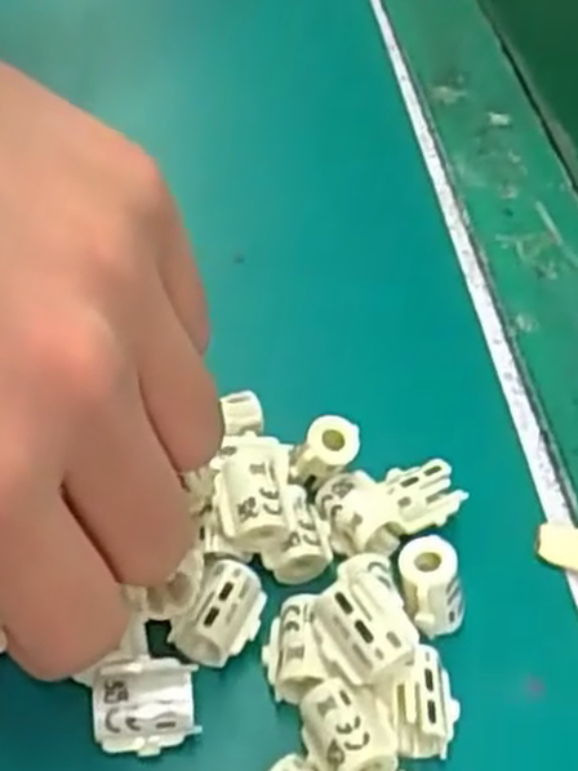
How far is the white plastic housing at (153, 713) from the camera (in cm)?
22.2
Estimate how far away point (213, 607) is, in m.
0.233
